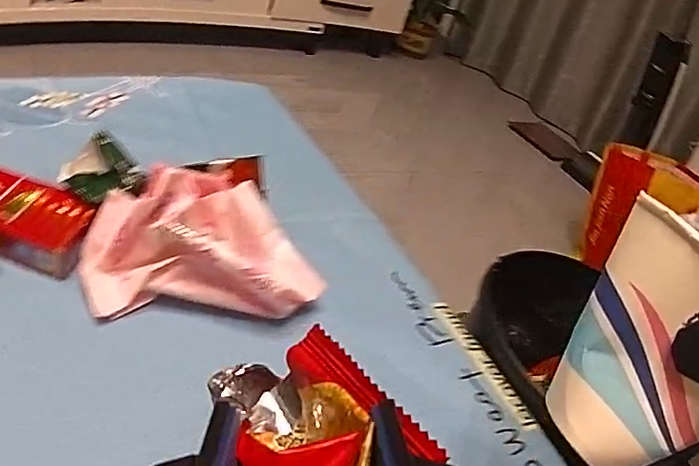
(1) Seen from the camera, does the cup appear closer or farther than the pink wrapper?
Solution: closer
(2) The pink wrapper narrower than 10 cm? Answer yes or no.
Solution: Yes.
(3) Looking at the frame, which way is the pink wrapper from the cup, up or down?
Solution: up
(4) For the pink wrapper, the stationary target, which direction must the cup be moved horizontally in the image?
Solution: left
